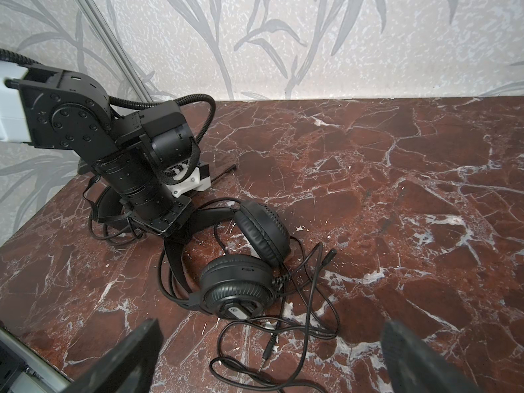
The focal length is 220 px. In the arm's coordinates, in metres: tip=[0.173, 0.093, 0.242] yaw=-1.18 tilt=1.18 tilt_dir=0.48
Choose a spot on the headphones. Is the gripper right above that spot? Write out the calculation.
Headphones: pixel (236, 287)
Going straight down, the gripper lands at: (310, 378)
Offset right in the picture ≈ -0.065 m
Offset up in the picture ≈ 0.073 m
Picture right, in the arm's axes = (cos(yaw), sin(yaw)) = (cos(-1.18), sin(-1.18)) = (0.381, -0.925)
Picture up, in the arm's axes = (-sin(yaw), cos(yaw)) = (0.925, 0.381)
Move = offset right × picture right + offset up × picture up = -0.065 × (0.381, -0.925) + 0.073 × (0.925, 0.381) = (0.043, 0.088) m
New position = tip + move = (0.173, 0.093) + (0.043, 0.088) = (0.216, 0.181) m
Distance to move = √(0.043² + 0.088²) = 0.098 m
Lined up (within 0.02 m)? 0.098 ≥ 0.02, so no
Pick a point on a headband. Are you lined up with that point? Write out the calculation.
Headband: pixel (175, 263)
Going straight down, the gripper lands at: (310, 378)
Offset right in the picture ≈ -0.201 m
Offset up in the picture ≈ 0.149 m
Picture right, in the arm's axes = (cos(yaw), sin(yaw)) = (cos(-1.18), sin(-1.18)) = (0.381, -0.925)
Picture up, in the arm's axes = (-sin(yaw), cos(yaw)) = (0.925, 0.381)
Move = offset right × picture right + offset up × picture up = -0.201 × (0.381, -0.925) + 0.149 × (0.925, 0.381) = (0.061, 0.243) m
New position = tip + move = (0.173, 0.093) + (0.061, 0.243) = (0.234, 0.336) m
Distance to move = √(0.061² + 0.243²) = 0.251 m
Lined up (within 0.02 m)? 0.251 ≥ 0.02, so no
